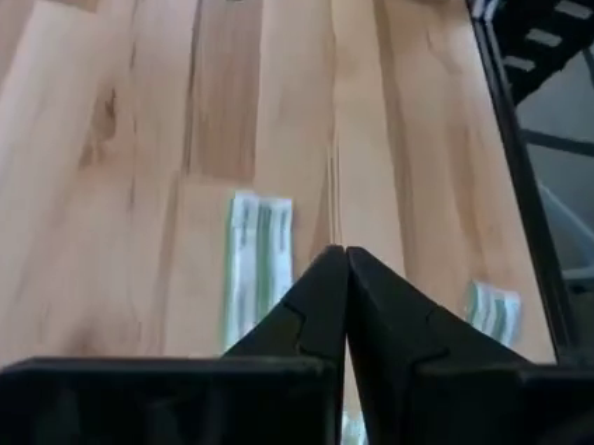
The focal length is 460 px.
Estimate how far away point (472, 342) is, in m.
0.06
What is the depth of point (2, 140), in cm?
21.5
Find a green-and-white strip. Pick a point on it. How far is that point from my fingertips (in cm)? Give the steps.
Where the fingertips would meet: pixel (347, 276), depth ≈ 11.0 cm
Green-and-white strip: pixel (261, 219), depth ≈ 24.1 cm
Ahead = object depth - fingertip depth = 24.1 - 11.0 = 13.1 cm
Right of the fingertips ≈ -3.3 cm
Down from the fingertips ≈ -0.7 cm
Distance = sqrt(ahead^2 + right^2 + down^2) = sqrt(13.1^2 + (-3.3)^2 + (-0.7)^2) = 13.5 cm
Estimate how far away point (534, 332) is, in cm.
26.4
